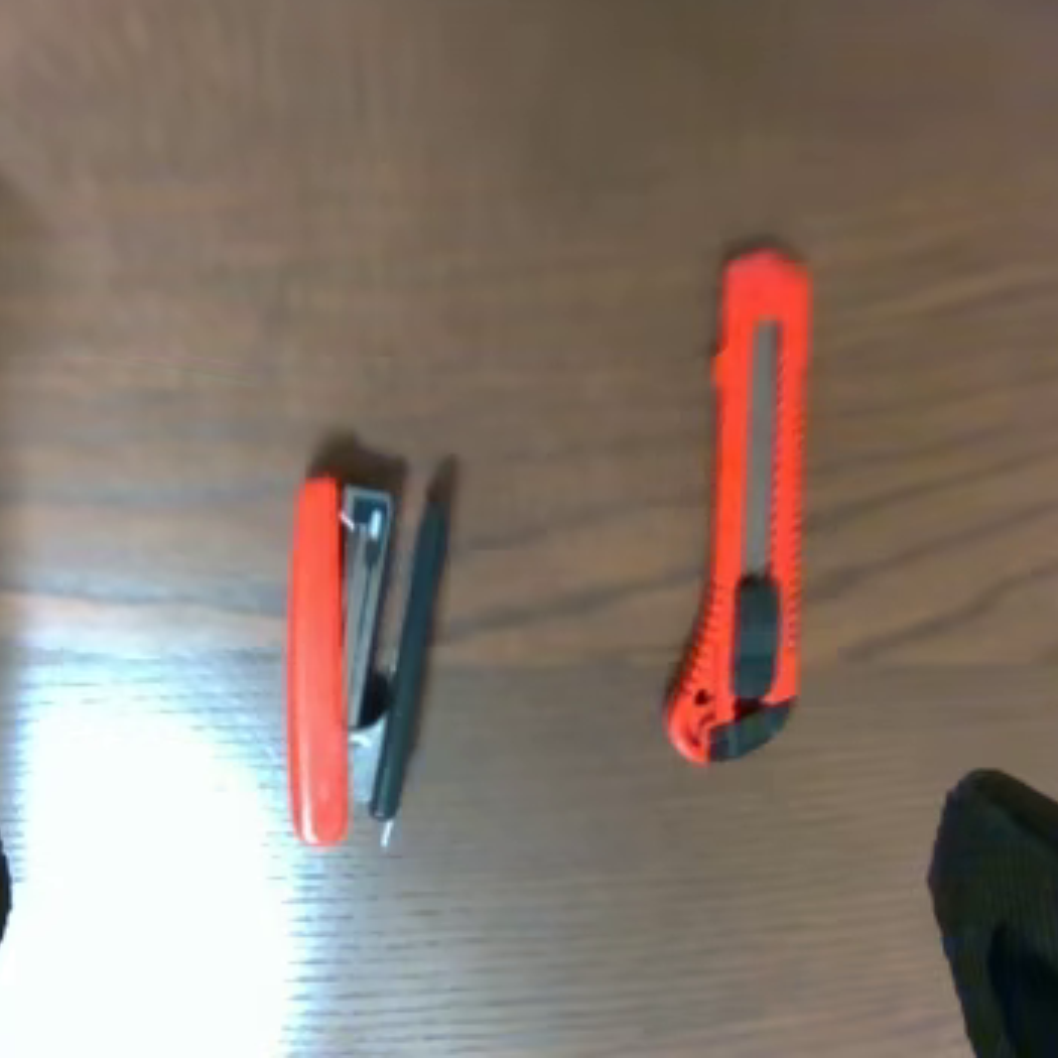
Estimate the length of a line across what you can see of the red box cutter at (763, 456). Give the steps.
Real size ≈ 14.7 cm
Opposite edges: (723, 760), (789, 259)
Size in the image = sqrt((789 - 723)^2 + (760 - 259)^2) = 505 px
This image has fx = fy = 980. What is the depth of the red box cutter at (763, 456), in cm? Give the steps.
Distance from the camera = focal length * real size / size in the image = 980 * 14.7 / 505 = 28.5 cm
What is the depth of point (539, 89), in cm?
27.2
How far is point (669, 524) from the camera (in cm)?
29.1
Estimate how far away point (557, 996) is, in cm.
31.0
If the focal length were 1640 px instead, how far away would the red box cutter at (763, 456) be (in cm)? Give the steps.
Distance from the camera = focal length * real size / size in the image = 1640 * 14.7 / 505 = 47.7 cm
